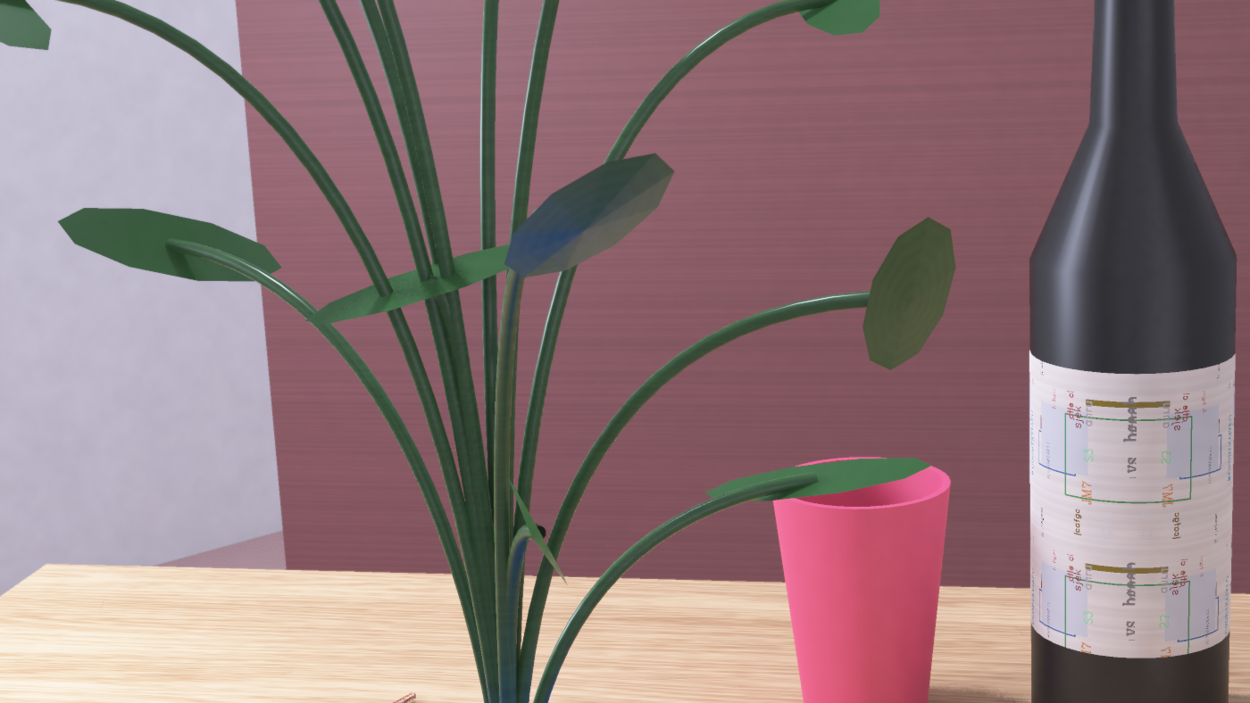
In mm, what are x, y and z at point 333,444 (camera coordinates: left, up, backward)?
(198, -63, -1414)

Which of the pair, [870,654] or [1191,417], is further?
[870,654]

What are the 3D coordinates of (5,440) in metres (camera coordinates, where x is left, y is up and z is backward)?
(1.084, -0.156, -3.651)

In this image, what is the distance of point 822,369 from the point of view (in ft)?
4.367

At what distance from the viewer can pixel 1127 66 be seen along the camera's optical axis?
75.6 centimetres

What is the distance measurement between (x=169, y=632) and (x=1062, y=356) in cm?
44.6

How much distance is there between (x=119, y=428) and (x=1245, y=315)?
2.841 m

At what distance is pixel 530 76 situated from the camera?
1.708 feet

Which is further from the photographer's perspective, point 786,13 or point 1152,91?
point 1152,91

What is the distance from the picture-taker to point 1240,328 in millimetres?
1271

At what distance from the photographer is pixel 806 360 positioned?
133.2 cm

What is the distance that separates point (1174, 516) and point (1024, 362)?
53.8cm

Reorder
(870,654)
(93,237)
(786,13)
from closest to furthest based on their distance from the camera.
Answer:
(786,13) < (93,237) < (870,654)

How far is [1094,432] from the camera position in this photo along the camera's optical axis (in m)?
0.769

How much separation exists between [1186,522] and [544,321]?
2.134 ft

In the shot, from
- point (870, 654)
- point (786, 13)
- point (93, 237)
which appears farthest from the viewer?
point (870, 654)

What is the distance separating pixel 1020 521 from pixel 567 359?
1.016ft

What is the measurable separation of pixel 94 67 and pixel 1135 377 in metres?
3.149

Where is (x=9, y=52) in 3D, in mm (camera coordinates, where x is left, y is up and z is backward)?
(1049, 511, -3554)

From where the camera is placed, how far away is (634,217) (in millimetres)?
383

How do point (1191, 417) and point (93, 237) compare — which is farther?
point (1191, 417)

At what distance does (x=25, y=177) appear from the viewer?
3.605m

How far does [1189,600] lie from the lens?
78.0 centimetres
